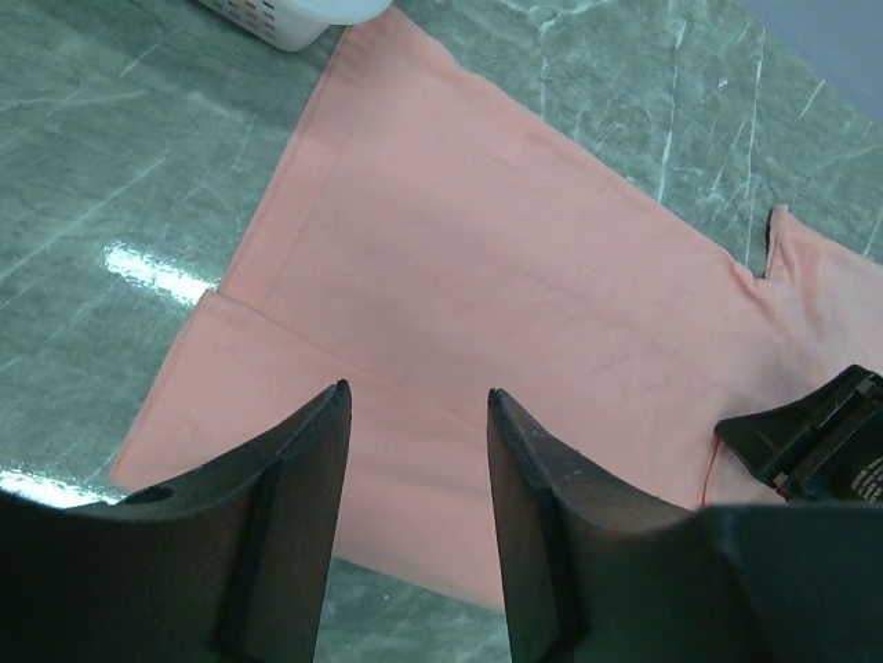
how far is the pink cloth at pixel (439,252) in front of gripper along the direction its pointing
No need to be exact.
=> Around 20 cm forward.
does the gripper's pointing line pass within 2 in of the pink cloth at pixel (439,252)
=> nope
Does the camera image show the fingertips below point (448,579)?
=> Nope.
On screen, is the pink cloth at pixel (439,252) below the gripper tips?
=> Nope.
